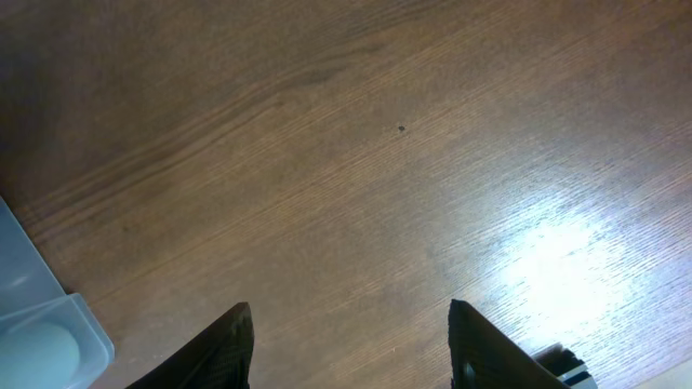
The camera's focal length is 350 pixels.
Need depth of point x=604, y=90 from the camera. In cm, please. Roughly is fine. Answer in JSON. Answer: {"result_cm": 30}
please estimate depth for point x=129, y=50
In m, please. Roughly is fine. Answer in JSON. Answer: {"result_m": 0.30}
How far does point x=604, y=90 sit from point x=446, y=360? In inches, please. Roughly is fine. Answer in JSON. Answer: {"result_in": 11}
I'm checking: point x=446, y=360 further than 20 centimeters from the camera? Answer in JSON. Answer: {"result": true}
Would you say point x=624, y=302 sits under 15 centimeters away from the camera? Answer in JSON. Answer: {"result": false}
